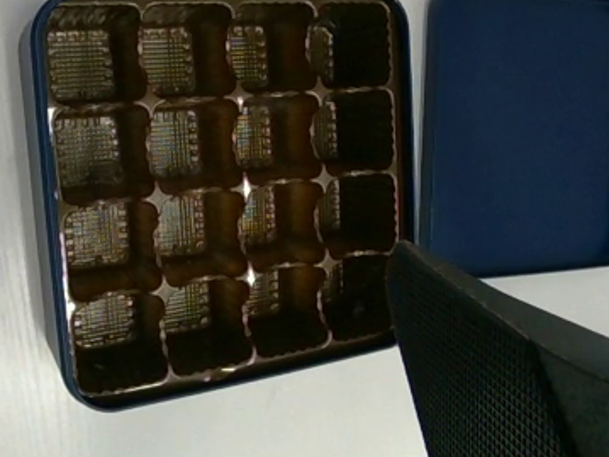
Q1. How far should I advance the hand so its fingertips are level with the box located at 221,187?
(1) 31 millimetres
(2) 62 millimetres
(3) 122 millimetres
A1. 3

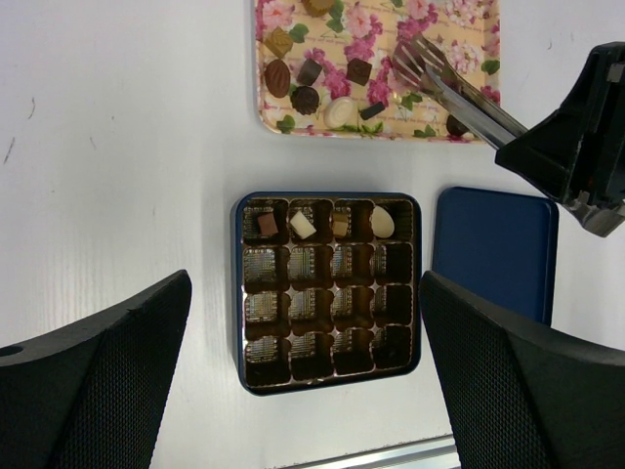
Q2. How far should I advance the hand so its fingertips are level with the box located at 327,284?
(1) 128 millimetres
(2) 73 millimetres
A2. 1

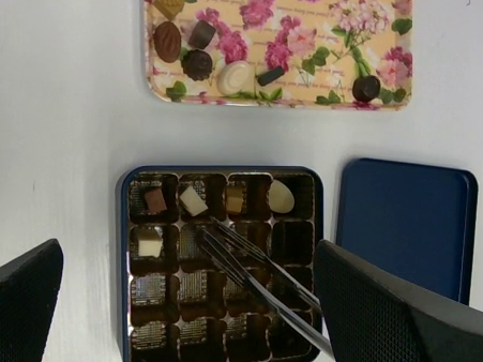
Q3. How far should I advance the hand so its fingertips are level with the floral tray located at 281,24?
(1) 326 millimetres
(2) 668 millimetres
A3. 1

